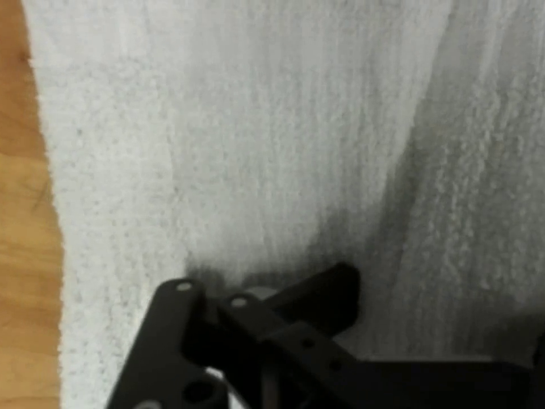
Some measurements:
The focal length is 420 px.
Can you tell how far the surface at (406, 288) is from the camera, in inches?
I'd estimate 5.2 in.
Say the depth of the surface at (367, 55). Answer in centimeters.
About 13.1 cm.
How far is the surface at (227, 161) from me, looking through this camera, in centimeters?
Its depth is about 14.2 cm.
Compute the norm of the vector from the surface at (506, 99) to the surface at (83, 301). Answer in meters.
About 0.158 m.
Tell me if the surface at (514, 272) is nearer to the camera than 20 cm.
Yes
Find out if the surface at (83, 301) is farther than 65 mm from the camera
Yes
